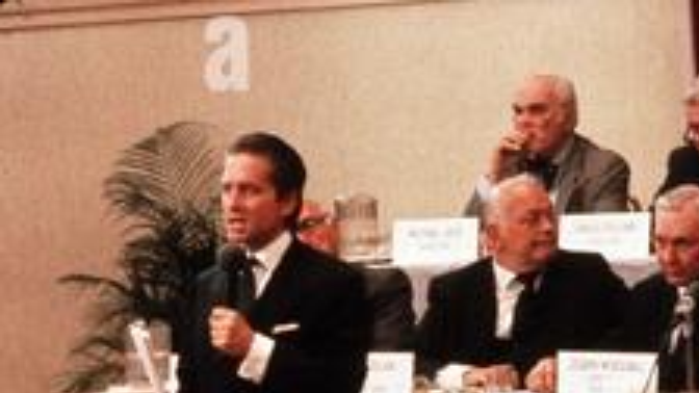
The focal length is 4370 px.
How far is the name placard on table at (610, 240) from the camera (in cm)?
1275.5
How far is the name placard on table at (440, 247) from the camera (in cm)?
1302.4
